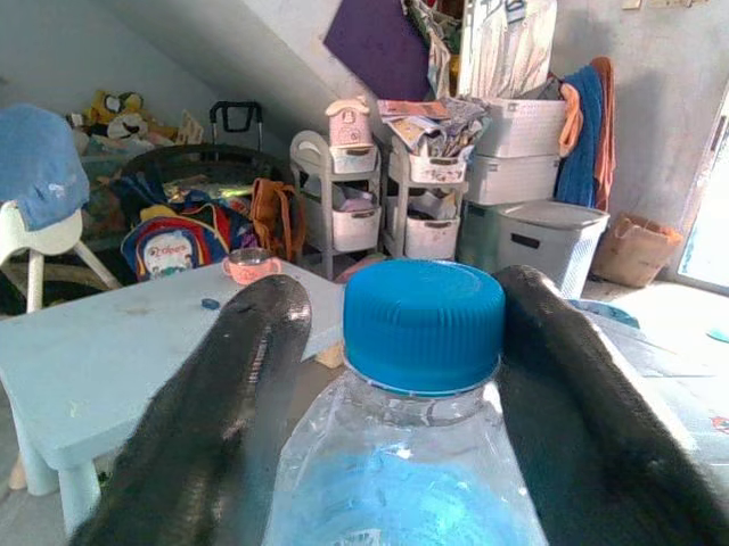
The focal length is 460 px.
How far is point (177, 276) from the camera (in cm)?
122.4
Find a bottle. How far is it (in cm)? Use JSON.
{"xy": [399, 457], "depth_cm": 9.7}
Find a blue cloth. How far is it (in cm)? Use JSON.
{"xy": [41, 184], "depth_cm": 119.2}
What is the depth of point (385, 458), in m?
0.098
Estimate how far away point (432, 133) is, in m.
1.455
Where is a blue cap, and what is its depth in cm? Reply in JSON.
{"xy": [424, 321], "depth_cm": 7.9}
